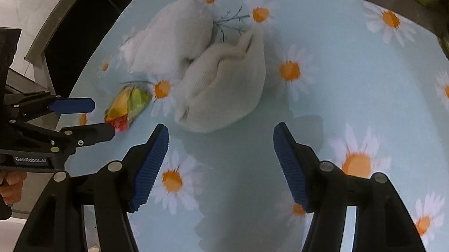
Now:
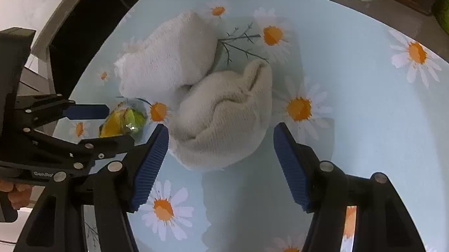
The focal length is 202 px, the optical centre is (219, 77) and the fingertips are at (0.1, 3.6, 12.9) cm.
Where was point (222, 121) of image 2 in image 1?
[222, 84]
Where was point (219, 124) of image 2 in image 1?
[220, 88]
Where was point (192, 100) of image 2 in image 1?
[193, 73]
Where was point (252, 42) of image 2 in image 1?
[243, 21]
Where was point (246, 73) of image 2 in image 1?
[240, 42]
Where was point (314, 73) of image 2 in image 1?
[299, 41]
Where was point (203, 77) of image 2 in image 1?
[202, 52]
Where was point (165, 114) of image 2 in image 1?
[169, 90]
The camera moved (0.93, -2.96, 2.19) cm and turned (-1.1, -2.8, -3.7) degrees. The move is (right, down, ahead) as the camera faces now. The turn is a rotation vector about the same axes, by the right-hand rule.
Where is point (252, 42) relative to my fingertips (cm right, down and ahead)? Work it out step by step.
In image 1: (243, 21)
Lens distortion: small
Corrected for the turn = (243, 21) rotated by (1.1, 2.8, 3.7) degrees = (257, 18)
Disparity in y = 18 − 42 = -24 px
Pixels from centre = 18 − 77 = -59 px
Depth = (focal length × move down − pixels from centre × move ahead) / disparity = (202 × (-2.96) − (-59) × 2.19) / (-24) = (-597.92 − (-129.21)) / (-24) = -468.71 / (-24) = 19.5 cm
Right of the camera ≈ 3.3 cm
Down from the camera ≈ -3.5 cm
From the fingertips = (right, down, depth) − fingertips = (3.3, -3.5, 19.5) − (0.1, 3.6, 12.9) = (3.2, -7.1, 6.6) cm
If I closed now, would that point be between the fingertips? no
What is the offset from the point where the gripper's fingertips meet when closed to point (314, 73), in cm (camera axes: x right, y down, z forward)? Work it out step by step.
In image 1: (299, 41)
Lens distortion: too large to triangulate
Depth ≈ 15.4 cm
Right of the camera ≈ 7.9 cm
Down from the camera ≈ -0.4 cm
From the fingertips = (right, down, depth) − fingertips = (7.9, -0.4, 15.4) − (0.1, 3.6, 12.9) = (7.8, -4.0, 2.5) cm
If I closed now, would that point be between the fingertips? no
